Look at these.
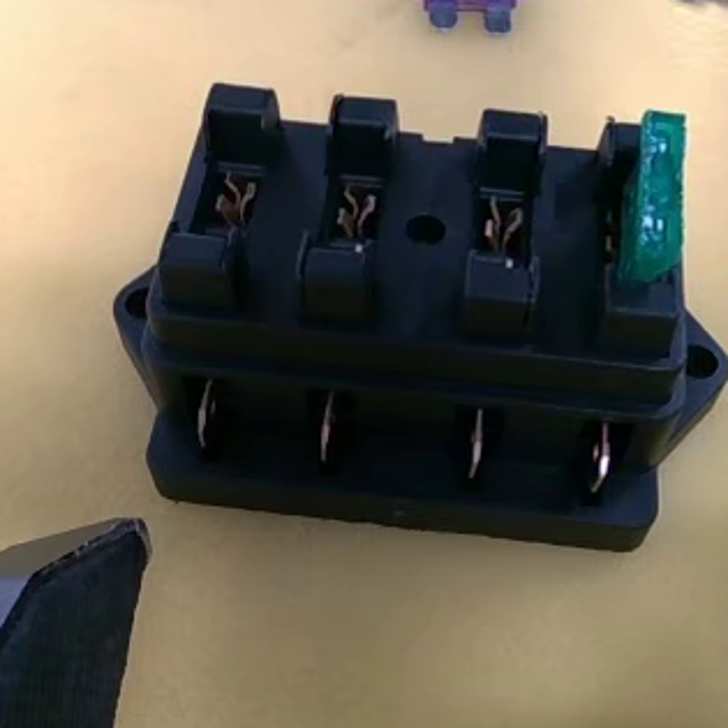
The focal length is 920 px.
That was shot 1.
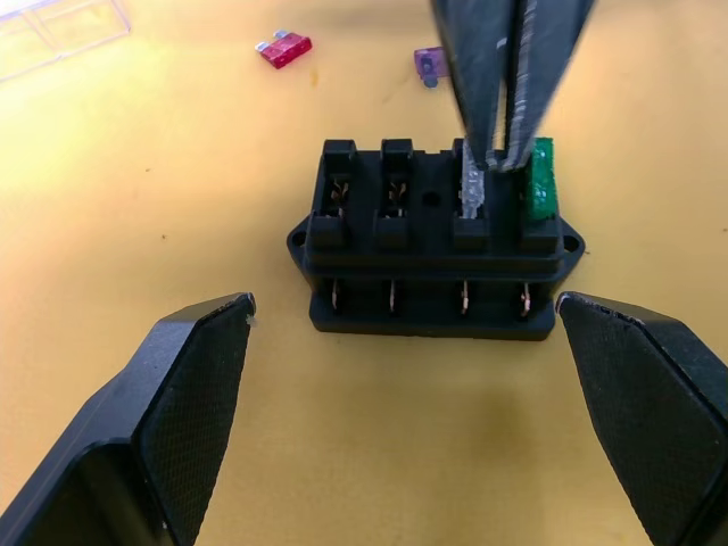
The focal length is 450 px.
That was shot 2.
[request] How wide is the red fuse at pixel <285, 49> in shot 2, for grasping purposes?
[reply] It measures about 1.8 centimetres.
